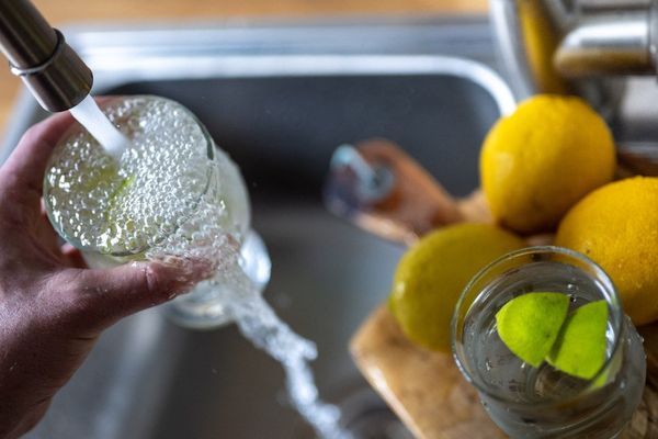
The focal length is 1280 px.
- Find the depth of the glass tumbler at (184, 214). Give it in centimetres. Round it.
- 60 centimetres
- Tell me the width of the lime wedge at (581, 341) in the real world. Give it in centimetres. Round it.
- 2 centimetres
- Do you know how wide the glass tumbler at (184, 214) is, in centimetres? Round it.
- 8 centimetres
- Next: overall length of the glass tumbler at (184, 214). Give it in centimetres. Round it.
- 12 centimetres
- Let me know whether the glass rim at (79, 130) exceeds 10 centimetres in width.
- no
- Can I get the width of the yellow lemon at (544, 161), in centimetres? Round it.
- 7 centimetres
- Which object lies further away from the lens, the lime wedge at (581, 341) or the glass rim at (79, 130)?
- the glass rim
